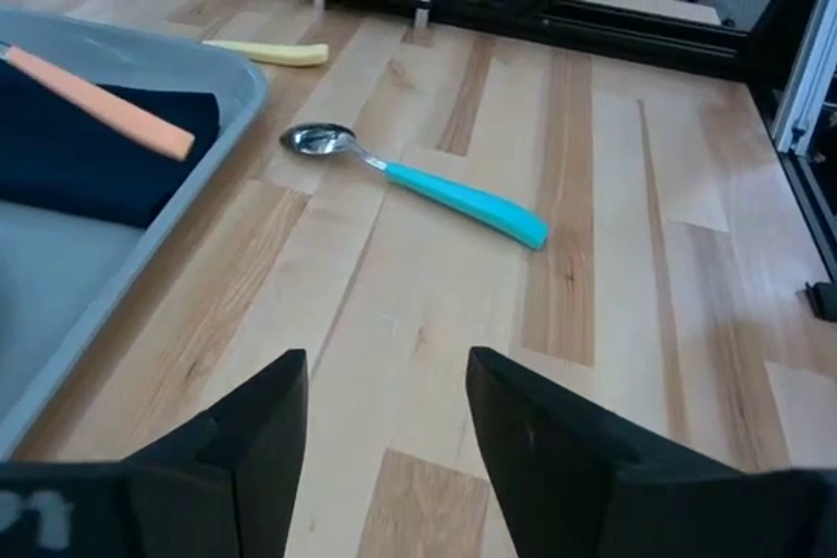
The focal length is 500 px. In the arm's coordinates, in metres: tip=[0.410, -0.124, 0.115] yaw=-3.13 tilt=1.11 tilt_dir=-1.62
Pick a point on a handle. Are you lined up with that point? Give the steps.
Handle: at (484, 206)
Where the gripper would land, going straight down: (342, 540)
Gap right in the image ≈ 0.084 m
Gap up in the image ≈ 0.185 m
Image right, in the arm's axes = (cos(yaw), sin(yaw)) = (cos(-3.13), sin(-3.13)) = (-1.000, -0.012)
Image up, in the arm's axes = (-sin(yaw), cos(yaw)) = (0.012, -1.000)
Move = gap right * image right + gap up * image up = 0.084 * (-1.000, -0.012) + 0.185 * (0.012, -1.000) = (-0.082, -0.186) m
Target = tip + move = (0.410, -0.124) + (-0.082, -0.186) = (0.328, -0.310) m
Length of the move = sqrt((-0.082)^2 + (-0.186)^2) = 0.203 m
Lined up (within 0.02 m)? 0.203 >= 0.02, so no
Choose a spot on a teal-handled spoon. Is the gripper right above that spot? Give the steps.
Teal-handled spoon: at (321, 138)
Where the gripper would land, going straight down: (342, 540)
Gap right in the image ≈ -0.017 m
Gap up in the image ≈ 0.256 m
Image right, in the arm's axes = (cos(yaw), sin(yaw)) = (cos(-3.13), sin(-3.13)) = (-1.000, -0.012)
Image up, in the arm's axes = (-sin(yaw), cos(yaw)) = (0.012, -1.000)
Move = gap right * image right + gap up * image up = -0.017 * (-1.000, -0.012) + 0.256 * (0.012, -1.000) = (0.020, -0.256) m
Target = tip + move = (0.410, -0.124) + (0.020, -0.256) = (0.430, -0.380) m
Length of the move = sqrt(0.020^2 + (-0.256)^2) = 0.257 m
Lined up (within 0.02 m)? 0.257 >= 0.02, so no
